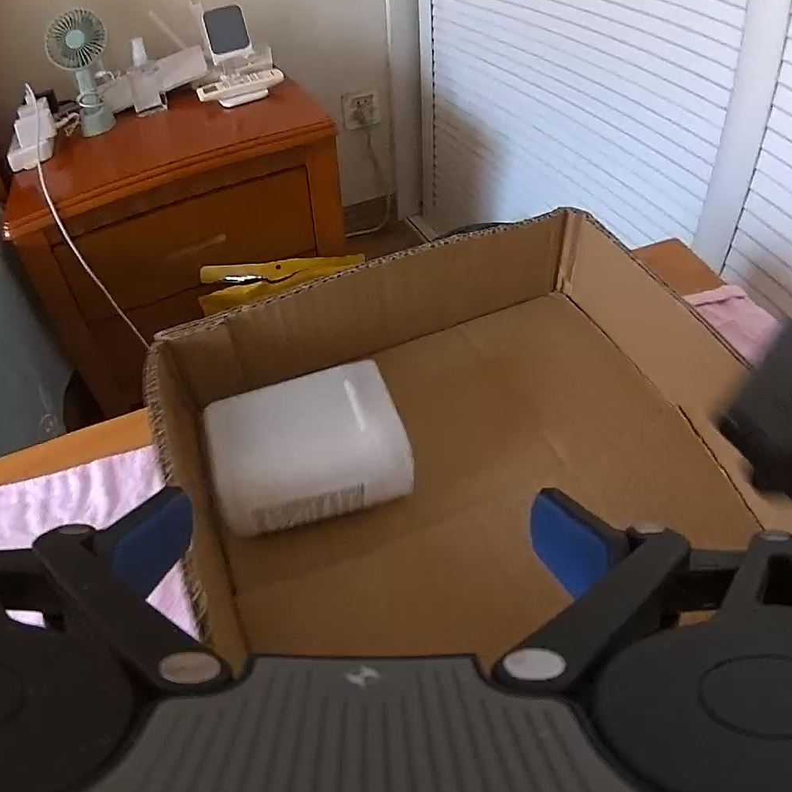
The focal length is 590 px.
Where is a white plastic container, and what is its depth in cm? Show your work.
Location: (306, 449)
Edge pixels: (210, 478), (402, 422)
Size in the image = sqrt((402 - 210)^2 + (478 - 422)^2) = 200 px
Physical size ≈ 8.4 cm
Distance from the camera = focal length * physical size / size in the image = 590 * 8.4 / 200 = 24.8 cm
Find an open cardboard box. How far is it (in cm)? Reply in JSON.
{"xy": [621, 299], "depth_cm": 30.3}
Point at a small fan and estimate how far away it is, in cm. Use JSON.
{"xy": [78, 56], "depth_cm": 72.4}
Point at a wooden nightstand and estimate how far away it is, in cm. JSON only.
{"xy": [179, 191], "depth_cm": 72.3}
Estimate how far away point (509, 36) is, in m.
0.828
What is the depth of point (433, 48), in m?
1.058
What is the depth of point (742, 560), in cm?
7.8
